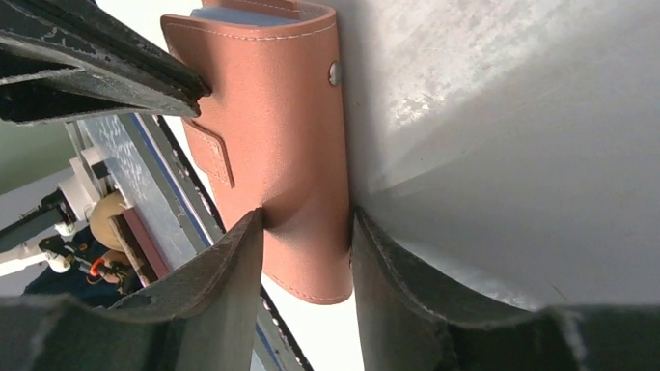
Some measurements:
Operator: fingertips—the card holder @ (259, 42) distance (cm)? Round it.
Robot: About 7 cm
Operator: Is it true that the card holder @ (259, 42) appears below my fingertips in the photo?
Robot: No
